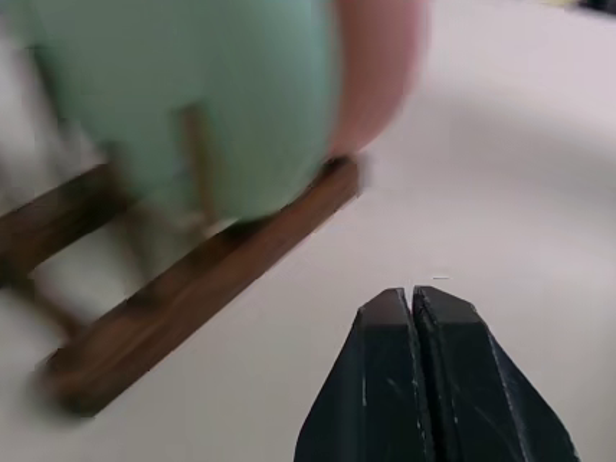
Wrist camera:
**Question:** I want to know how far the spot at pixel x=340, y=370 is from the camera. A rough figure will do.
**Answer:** approximately 7 centimeters

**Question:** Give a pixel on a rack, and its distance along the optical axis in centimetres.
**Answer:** x=184, y=292, 25 centimeters

